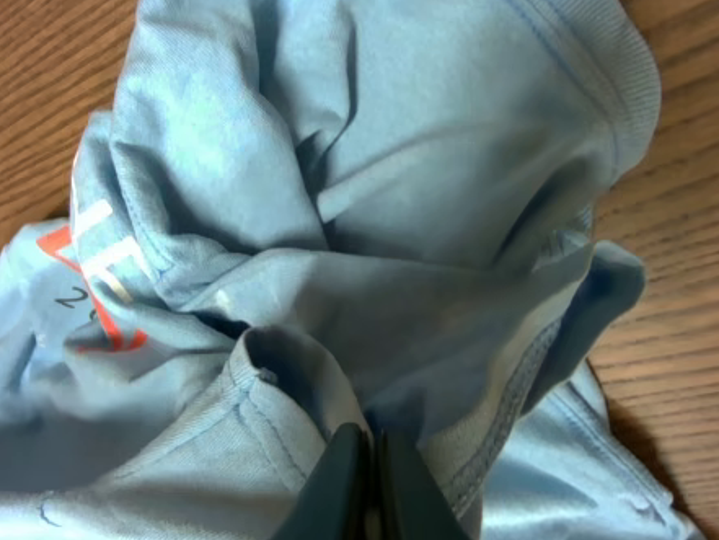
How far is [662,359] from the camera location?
0.647 feet

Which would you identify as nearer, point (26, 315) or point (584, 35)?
point (584, 35)

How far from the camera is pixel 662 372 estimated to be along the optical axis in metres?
0.200

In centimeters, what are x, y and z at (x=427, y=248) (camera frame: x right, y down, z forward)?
(2.4, -0.7, 18.3)

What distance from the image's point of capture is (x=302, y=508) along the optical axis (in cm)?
6.4

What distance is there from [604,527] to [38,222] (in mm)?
277

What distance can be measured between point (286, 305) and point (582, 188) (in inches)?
4.18

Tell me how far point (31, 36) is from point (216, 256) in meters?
0.114

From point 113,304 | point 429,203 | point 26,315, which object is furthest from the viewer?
point 26,315

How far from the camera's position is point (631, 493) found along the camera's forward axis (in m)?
0.207

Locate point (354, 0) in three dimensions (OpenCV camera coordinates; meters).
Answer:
(-0.001, -0.085, 0.165)

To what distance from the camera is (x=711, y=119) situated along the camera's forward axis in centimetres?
15.7

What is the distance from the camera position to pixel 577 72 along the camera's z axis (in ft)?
0.509

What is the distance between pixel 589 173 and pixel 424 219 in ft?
0.178

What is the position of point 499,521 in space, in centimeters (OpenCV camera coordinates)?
(6.0, 10.6, 22.4)

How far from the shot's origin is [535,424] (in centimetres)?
20.9

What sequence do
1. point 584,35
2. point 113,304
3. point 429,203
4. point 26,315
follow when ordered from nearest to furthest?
point 584,35 → point 429,203 → point 113,304 → point 26,315

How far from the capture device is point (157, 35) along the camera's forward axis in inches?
6.52

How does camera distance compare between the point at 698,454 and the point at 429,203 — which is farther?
the point at 698,454

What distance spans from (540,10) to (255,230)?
116 mm

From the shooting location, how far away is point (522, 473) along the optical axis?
0.717 ft

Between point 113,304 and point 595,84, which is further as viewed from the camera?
point 113,304

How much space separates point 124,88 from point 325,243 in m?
0.084
